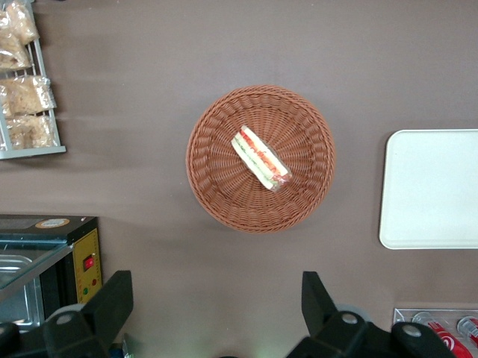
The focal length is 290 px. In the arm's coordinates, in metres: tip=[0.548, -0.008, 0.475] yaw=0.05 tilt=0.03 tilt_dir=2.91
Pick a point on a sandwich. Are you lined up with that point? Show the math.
Sandwich: at (259, 158)
Spot straight below the gripper: (240, 173)
Offset right in the image ≈ 0.038 m
Offset up in the image ≈ 0.038 m
Image right, in the arm's axes = (cos(yaw), sin(yaw)) = (cos(0.05), sin(0.05)) = (0.999, 0.050)
Image up, in the arm's axes = (-sin(yaw), cos(yaw)) = (-0.050, 0.999)
Move = offset right × image right + offset up × image up = 0.038 × (0.999, 0.050) + 0.038 × (-0.050, 0.999) = (0.036, 0.040) m
New position = tip + move = (0.548, -0.008) + (0.036, 0.040) = (0.584, 0.032) m
Distance to move = √(0.036² + 0.040²) = 0.054 m
Lined up (within 0.02 m)? 0.054 ≥ 0.02, so no
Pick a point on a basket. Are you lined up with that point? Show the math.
Basket: at (212, 198)
Spot straight below the gripper: (240, 173)
Offset right in the image ≈ -0.059 m
Offset up in the image ≈ -0.049 m
Image right, in the arm's axes = (cos(yaw), sin(yaw)) = (cos(0.05), sin(0.05)) = (0.999, 0.050)
Image up, in the arm's axes = (-sin(yaw), cos(yaw)) = (-0.050, 0.999)
Move = offset right × image right + offset up × image up = -0.059 × (0.999, 0.050) + (-0.049) × (-0.050, 0.999) = (-0.056, -0.052) m
New position = tip + move = (0.548, -0.008) + (-0.056, -0.052) = (0.492, -0.060) m
Distance to move = √((-0.056)² + (-0.052)²) = 0.076 m
Lined up (within 0.02 m)? 0.076 ≥ 0.02, so no
